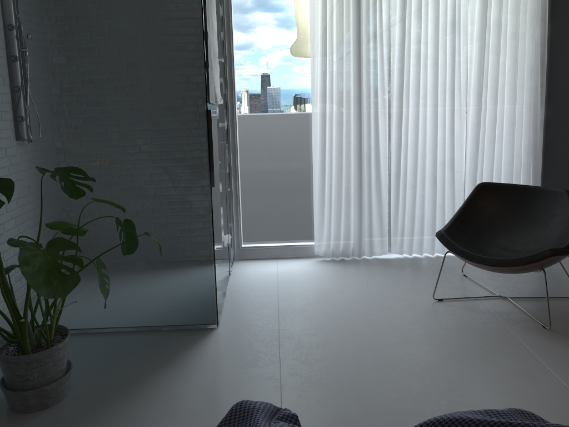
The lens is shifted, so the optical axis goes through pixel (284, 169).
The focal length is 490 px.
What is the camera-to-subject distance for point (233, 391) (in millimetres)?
2256

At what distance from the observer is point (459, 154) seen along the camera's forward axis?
3916 millimetres

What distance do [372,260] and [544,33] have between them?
2213mm

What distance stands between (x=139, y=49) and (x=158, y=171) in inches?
26.4

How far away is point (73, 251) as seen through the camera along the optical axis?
2799mm

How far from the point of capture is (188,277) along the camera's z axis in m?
2.84

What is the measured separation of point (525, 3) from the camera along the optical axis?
3.75 meters

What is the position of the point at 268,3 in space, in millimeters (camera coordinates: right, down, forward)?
(-128, -1296, 3832)

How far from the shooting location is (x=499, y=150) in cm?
392

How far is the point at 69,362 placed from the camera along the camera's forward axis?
7.72 ft

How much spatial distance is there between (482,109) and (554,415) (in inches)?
95.7

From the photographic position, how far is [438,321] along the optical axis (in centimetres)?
288

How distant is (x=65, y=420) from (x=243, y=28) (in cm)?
287

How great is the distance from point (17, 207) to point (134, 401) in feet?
4.26

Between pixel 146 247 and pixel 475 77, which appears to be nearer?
pixel 146 247

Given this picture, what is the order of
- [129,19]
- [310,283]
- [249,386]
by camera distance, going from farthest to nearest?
[310,283] → [129,19] → [249,386]

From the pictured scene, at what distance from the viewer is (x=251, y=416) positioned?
1.13 meters

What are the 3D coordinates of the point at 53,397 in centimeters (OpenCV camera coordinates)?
(-102, 101, 217)

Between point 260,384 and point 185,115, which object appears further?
point 185,115

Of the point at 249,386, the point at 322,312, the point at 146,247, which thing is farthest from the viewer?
the point at 322,312

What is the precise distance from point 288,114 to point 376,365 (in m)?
2.12

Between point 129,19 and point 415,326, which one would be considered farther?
point 415,326

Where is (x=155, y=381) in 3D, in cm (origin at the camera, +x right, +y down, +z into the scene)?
(-62, 101, 235)
